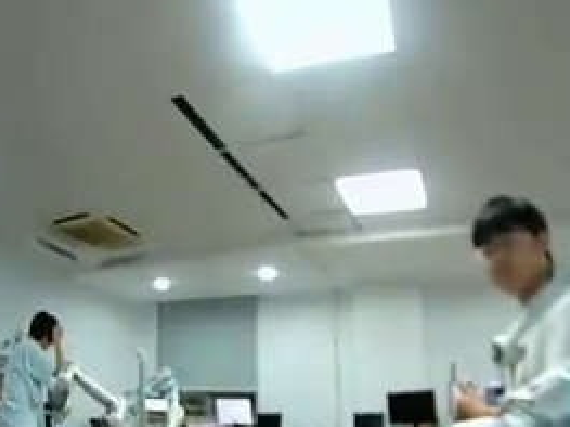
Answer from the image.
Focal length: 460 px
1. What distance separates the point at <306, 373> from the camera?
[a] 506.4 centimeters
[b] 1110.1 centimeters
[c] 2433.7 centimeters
a
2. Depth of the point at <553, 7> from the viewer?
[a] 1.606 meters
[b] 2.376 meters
a
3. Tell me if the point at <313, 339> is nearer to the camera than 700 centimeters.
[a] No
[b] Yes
b
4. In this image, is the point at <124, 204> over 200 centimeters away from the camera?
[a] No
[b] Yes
b
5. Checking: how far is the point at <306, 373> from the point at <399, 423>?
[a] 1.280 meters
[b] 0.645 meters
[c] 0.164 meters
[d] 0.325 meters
a
